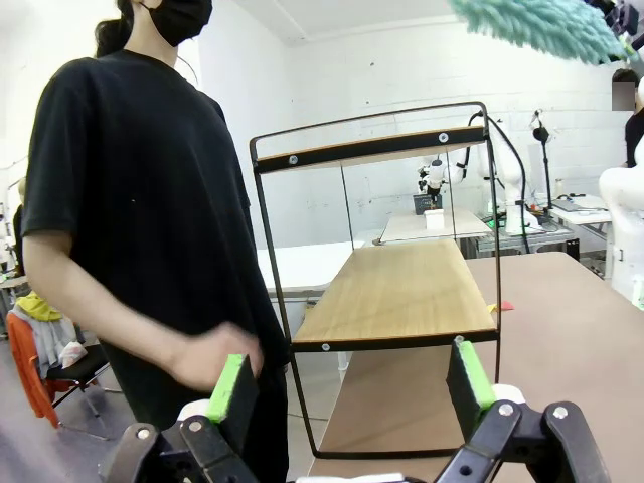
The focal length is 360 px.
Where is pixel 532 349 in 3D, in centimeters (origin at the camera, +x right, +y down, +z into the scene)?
(33.1, 14.6, 51.8)

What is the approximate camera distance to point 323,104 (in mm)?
3247

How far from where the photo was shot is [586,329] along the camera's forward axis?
531 mm

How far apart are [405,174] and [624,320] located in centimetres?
292.2

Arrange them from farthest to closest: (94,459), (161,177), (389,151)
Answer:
1. (94,459)
2. (161,177)
3. (389,151)

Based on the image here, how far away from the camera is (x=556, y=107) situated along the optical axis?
282.0cm

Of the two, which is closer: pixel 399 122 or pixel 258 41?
pixel 258 41

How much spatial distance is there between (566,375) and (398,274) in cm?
29.3

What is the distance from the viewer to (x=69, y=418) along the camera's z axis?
156.1cm

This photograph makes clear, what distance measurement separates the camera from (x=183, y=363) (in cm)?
40.8

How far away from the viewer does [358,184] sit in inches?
133.75

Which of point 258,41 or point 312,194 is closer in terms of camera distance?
point 258,41

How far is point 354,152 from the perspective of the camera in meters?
0.29

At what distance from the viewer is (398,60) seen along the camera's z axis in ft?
9.90

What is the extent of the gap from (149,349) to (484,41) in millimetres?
3679

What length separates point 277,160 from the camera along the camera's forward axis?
1.004ft

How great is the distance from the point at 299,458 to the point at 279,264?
0.86 metres

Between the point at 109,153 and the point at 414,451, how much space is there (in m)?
0.51

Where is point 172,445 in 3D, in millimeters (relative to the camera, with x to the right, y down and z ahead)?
(-46, 54, 90)

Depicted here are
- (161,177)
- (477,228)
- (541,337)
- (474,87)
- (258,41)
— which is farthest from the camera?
(474,87)

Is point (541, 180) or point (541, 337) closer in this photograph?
point (541, 337)

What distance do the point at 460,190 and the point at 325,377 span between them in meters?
1.89

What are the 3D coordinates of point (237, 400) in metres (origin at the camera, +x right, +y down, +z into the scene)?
(-0.032, 0.049, 0.117)
